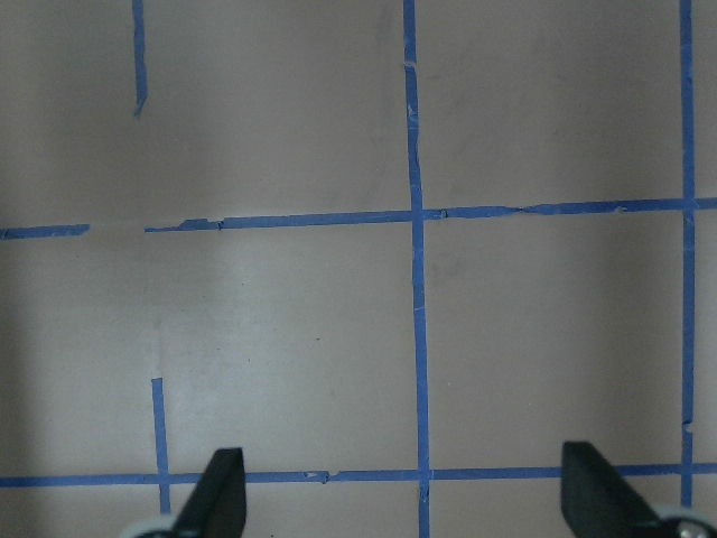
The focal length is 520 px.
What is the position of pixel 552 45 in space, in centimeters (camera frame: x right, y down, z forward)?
(16.7, -19.5, 45.3)

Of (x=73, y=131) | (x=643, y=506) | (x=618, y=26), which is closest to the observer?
(x=643, y=506)

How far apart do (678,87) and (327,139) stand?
1.013ft

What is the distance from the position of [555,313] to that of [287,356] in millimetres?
247

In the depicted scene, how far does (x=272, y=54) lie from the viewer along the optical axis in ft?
1.527

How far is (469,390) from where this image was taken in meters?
0.478

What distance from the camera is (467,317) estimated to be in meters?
0.473

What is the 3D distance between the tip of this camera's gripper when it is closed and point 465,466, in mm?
357

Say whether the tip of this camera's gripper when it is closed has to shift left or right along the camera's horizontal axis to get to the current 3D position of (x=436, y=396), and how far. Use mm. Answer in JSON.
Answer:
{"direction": "right", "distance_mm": 58}

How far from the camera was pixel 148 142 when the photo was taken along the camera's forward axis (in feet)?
1.562

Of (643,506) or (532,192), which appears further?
(532,192)

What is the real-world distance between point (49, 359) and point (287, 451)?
242 mm

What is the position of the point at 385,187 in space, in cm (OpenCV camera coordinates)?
(2.3, -7.3, 46.9)

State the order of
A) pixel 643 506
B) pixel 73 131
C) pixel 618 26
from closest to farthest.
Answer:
1. pixel 643 506
2. pixel 618 26
3. pixel 73 131

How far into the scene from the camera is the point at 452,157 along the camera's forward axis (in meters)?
0.464

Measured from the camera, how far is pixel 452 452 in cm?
48.2

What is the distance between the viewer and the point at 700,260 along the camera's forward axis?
45.9cm

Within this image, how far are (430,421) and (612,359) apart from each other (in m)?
0.173

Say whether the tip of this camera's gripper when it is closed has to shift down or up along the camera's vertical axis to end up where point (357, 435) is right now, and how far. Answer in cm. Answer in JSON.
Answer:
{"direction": "down", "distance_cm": 9.7}

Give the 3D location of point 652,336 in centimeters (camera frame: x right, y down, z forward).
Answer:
(26.1, 6.1, 46.6)

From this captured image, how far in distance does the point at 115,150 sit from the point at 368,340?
0.950 ft

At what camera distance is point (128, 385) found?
0.492 meters

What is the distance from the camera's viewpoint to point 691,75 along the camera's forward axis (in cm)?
44.9

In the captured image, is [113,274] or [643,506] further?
[113,274]

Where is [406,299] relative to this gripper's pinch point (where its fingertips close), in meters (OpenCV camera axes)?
(0.030, -0.030, 0.315)

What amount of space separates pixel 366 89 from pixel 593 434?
37.3cm
